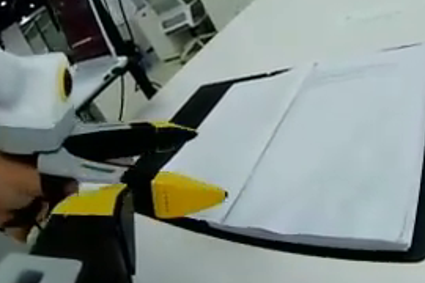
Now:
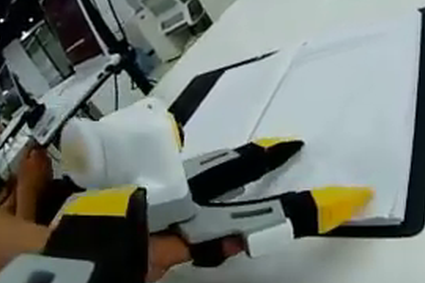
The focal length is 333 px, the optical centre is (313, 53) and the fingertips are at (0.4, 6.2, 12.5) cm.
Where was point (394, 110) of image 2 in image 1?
[404, 140]
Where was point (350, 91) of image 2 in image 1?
[361, 119]
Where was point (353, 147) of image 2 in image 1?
[363, 172]
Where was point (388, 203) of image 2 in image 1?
[396, 228]
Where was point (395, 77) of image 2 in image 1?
[406, 108]
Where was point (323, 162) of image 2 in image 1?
[334, 185]
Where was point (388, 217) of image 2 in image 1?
[395, 242]
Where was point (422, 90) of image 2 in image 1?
out of view
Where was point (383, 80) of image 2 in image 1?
[394, 110]
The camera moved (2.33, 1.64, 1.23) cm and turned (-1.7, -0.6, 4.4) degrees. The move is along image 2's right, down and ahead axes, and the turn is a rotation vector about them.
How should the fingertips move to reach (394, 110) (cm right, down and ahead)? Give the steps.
Match in image 1: (404, 140)
Lens distortion: too large to triangulate
Depth by eye ≈ 29.1 cm
Right of the camera ≈ 7.3 cm
Down from the camera ≈ 5.2 cm
From the fingertips = (right, down, depth) − fingertips = (7.3, 5.2, 29.1) − (0.4, 6.2, 12.5) = (6.9, -1.0, 16.6) cm
Between the fingers? no
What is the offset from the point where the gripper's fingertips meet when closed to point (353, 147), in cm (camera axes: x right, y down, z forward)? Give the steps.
Match in image 1: (363, 172)
Lens distortion: too large to triangulate
Depth by eye ≈ 27.6 cm
Right of the camera ≈ 3.4 cm
Down from the camera ≈ 8.0 cm
From the fingertips = (right, down, depth) − fingertips = (3.4, 8.0, 27.6) − (0.4, 6.2, 12.5) = (3.0, 1.8, 15.1) cm
Between the fingers? no
